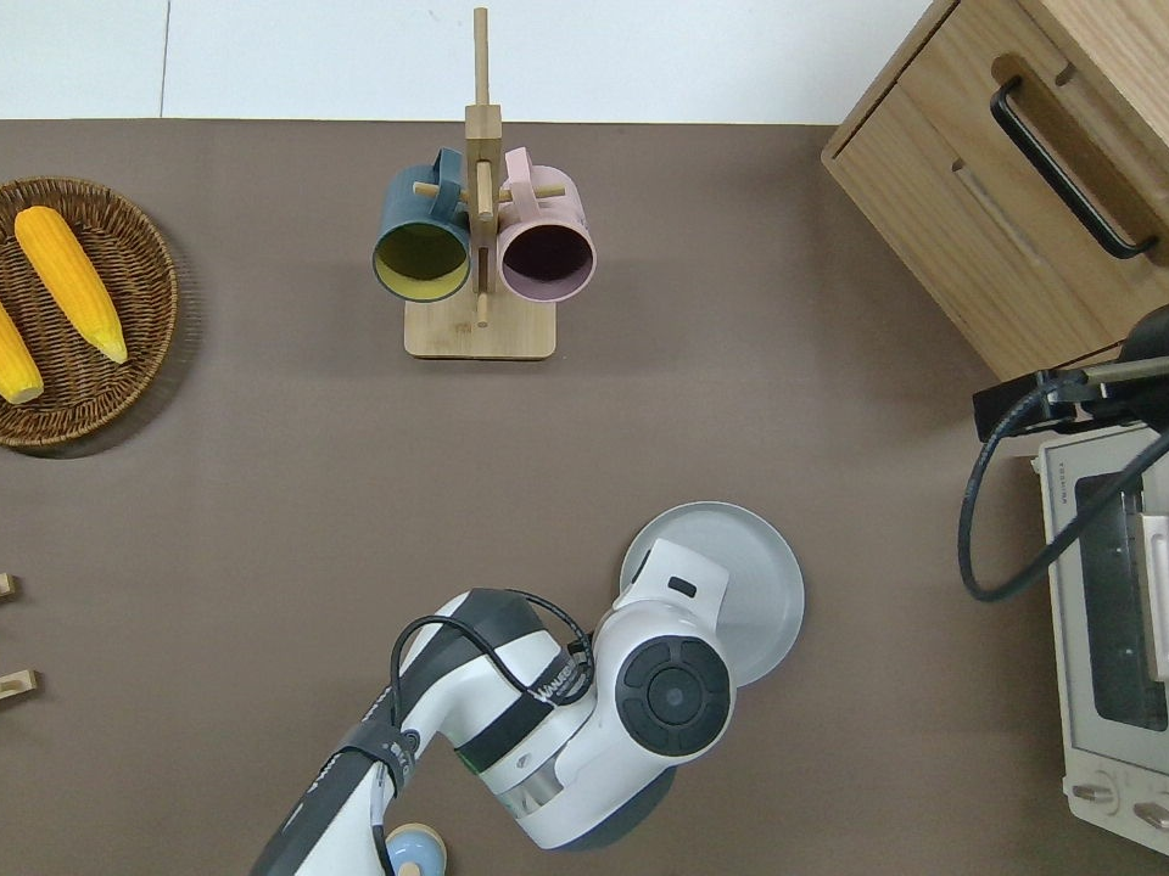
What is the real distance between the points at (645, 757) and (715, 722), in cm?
4.5
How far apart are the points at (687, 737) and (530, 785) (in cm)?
10.5
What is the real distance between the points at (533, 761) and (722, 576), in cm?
21.4
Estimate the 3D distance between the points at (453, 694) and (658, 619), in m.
0.134
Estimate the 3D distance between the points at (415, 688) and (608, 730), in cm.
11.7
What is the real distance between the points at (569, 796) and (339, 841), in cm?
14.9
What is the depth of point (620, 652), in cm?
50.7
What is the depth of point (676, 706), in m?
0.488
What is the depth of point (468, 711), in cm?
52.8
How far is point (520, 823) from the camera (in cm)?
53.6
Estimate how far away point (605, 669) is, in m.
0.509
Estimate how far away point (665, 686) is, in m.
0.489
